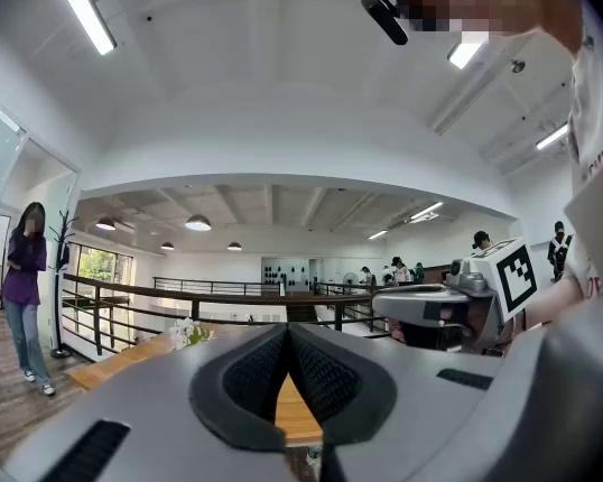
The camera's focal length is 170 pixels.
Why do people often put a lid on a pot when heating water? A lid keeps heat and steam in, so the water boils faster and uses less energy.
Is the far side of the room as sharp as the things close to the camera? No, the far side of the room looks small and rather blurry, so fine details there are hard to make out.
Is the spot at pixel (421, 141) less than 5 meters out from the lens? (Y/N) Y.
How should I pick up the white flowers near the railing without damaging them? Hold them gently low down by the stems or their container, and avoid squeezing the petals.
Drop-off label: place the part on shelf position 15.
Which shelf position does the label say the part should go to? The label says shelf position 15.
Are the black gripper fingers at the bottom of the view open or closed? They look mostly closed, with their tips close together and a small gap between them.
